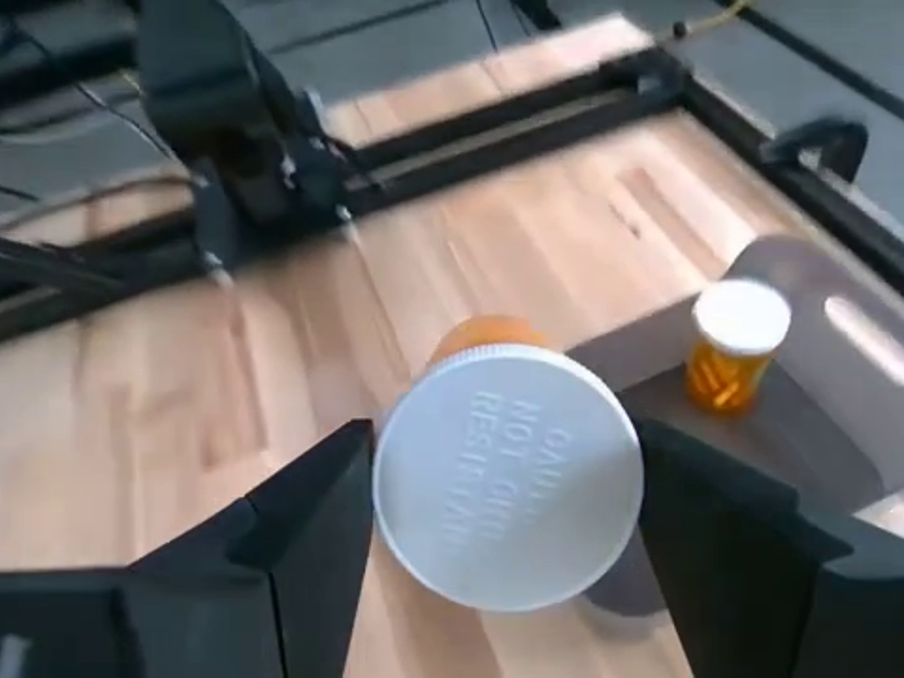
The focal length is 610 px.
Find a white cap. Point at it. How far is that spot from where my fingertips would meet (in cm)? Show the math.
Where the fingertips would meet: pixel (513, 442), depth ~ 10.9 cm
White cap: pixel (507, 479), depth ~ 9.9 cm
Forward = object depth - fingertip depth = 9.9 - 10.9 = -1.0 cm
Right of the fingertips ~ -0.2 cm
Down from the fingertips ~ 0.4 cm
Straight-line distance = sqrt(forward**2 + right**2 + down**2) = sqrt((-1.0)**2 + (-0.2)**2 + 0.4**2) = 1.1 cm
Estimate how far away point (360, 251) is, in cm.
48.7
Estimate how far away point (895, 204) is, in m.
1.599
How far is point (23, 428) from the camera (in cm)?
42.5
